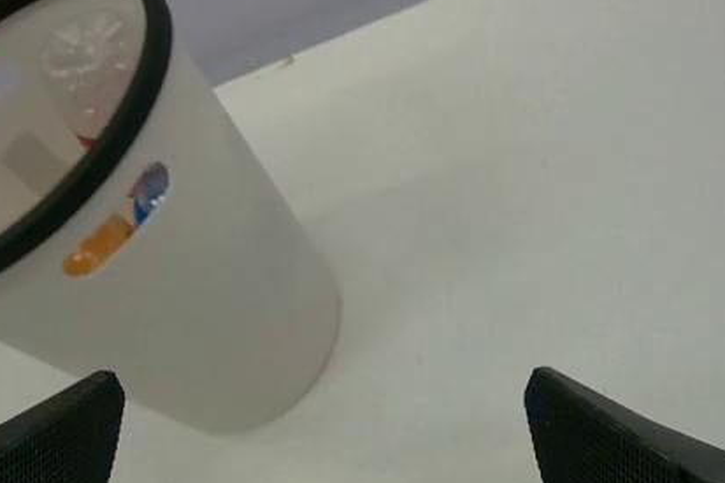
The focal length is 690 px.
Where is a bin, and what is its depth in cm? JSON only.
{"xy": [195, 324], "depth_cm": 35.4}
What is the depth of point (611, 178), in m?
0.45
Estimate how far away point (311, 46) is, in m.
0.66
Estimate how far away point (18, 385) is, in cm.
57.8
